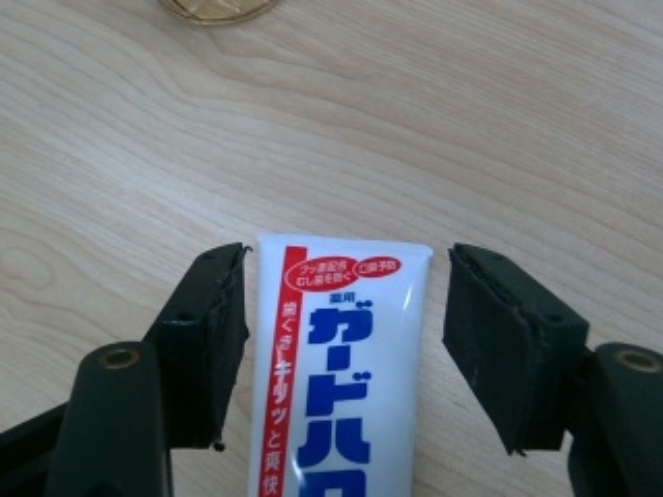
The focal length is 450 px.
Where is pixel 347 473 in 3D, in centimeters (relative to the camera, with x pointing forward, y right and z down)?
(12.5, 0.4, 6.2)

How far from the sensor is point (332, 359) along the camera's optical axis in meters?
0.14

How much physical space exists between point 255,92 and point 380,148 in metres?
0.06

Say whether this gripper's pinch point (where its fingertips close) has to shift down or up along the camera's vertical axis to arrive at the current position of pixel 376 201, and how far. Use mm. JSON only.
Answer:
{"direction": "up", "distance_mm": 24}

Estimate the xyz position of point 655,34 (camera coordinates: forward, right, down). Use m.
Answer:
(0.200, 0.139, -0.092)

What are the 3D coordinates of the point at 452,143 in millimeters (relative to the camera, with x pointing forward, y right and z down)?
(182, 48, -42)

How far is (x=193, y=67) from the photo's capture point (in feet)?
0.64

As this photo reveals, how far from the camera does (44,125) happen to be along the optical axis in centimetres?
18.4

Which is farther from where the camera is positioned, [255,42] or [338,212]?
[255,42]

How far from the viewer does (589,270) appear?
0.17m

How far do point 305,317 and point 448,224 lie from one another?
0.07 m

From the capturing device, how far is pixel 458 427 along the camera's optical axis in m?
0.15

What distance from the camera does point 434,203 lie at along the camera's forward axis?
0.17 metres

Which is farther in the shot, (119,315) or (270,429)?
(119,315)

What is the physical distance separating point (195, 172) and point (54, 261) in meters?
0.06

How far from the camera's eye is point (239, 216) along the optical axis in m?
0.17

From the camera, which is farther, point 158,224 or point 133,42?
point 133,42

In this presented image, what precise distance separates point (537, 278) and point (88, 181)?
17.7 centimetres

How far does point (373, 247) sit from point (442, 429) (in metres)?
0.06

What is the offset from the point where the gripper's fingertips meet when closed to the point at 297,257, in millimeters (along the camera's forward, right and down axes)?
(35, -14, -3)

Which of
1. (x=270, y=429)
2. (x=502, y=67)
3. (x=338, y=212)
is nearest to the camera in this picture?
(x=270, y=429)

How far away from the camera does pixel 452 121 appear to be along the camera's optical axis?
0.18 meters

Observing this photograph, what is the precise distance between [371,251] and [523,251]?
5.8cm

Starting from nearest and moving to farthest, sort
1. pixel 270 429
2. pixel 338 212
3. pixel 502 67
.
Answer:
pixel 270 429 < pixel 338 212 < pixel 502 67

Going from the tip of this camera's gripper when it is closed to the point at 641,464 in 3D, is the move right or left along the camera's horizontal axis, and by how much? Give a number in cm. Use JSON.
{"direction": "right", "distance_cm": 3.1}

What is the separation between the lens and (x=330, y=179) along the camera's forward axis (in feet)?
0.58

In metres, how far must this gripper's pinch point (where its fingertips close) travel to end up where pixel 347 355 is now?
0.04
